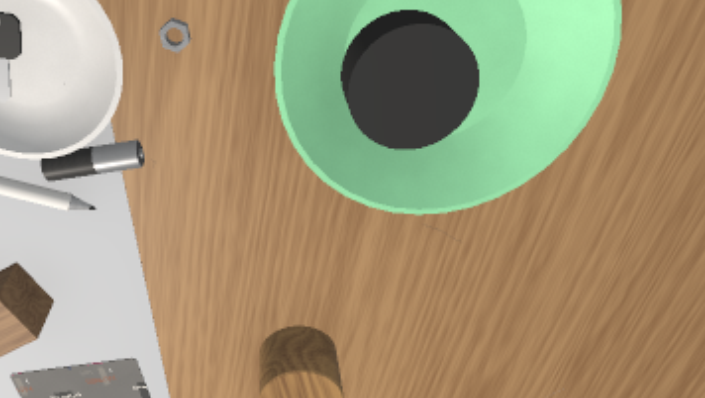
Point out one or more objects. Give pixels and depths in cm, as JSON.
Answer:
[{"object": "cap", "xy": [408, 80], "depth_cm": 27.8}, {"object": "nut", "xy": [169, 42], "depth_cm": 28.0}, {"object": "cylinder", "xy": [300, 379], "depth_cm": 34.9}, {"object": "battery", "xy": [94, 161], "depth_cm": 29.2}, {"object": "bowl", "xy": [46, 70], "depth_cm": 27.7}]

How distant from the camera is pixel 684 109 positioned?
34.2cm

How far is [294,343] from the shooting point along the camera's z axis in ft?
1.199

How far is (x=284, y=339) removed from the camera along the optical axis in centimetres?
37.0

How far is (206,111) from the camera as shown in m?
0.304

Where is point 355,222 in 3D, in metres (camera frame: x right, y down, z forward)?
(0.000, 0.014, 0.349)

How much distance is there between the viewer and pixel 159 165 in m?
0.314

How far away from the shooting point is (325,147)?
0.305 metres

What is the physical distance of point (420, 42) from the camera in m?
0.271

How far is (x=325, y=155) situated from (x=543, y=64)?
4.32 inches

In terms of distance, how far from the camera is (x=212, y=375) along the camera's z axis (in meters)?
0.393

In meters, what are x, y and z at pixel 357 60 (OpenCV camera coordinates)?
(0.001, -0.059, 0.272)
